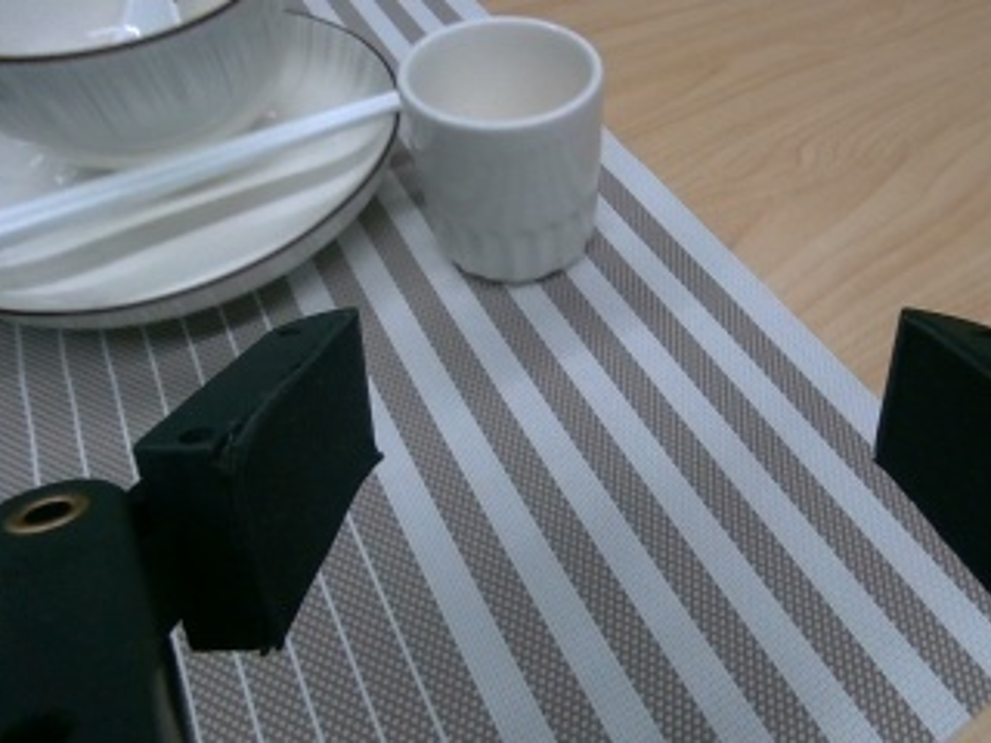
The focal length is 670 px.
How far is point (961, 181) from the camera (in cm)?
28.5
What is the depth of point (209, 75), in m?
0.220
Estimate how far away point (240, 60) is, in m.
0.227
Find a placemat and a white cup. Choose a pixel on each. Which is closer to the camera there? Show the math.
Placemat: pixel (636, 564), depth ~ 18.8 cm
White cup: pixel (500, 78), depth ~ 23.9 cm
Compare the depths: 18.8 < 23.9
Closer: placemat
